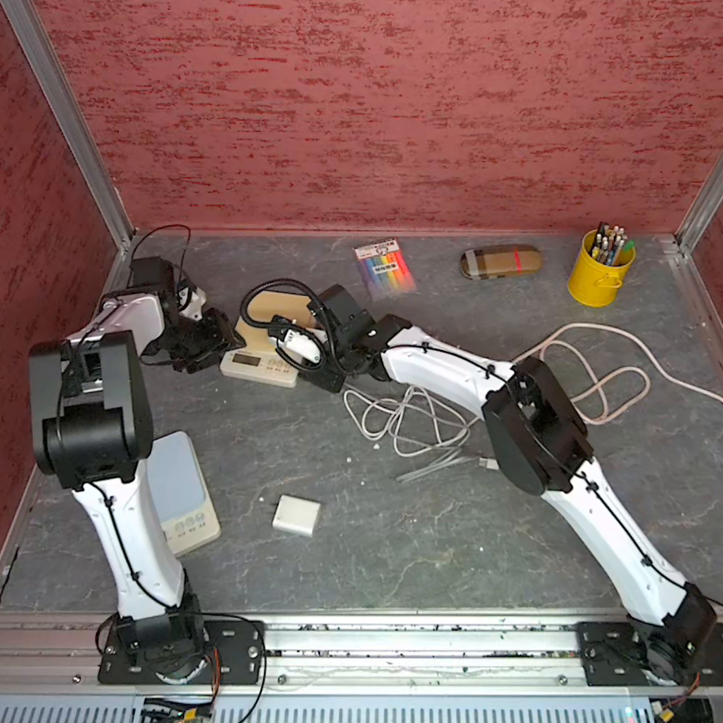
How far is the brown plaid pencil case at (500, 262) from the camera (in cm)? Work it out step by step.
Opposite edges: (459, 262), (541, 262)
Physical size: about 16.5 cm
Apparent size = 541 - 459 = 82 px
Focal length: about 590 px
Depth = focal length * physical size / apparent size = 590 * 16.5 / 82 = 118.7 cm
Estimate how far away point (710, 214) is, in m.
1.20
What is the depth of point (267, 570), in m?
0.82
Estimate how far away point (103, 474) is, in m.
0.58
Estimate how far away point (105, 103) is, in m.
1.03
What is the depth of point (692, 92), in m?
1.01
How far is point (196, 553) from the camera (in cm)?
82.9
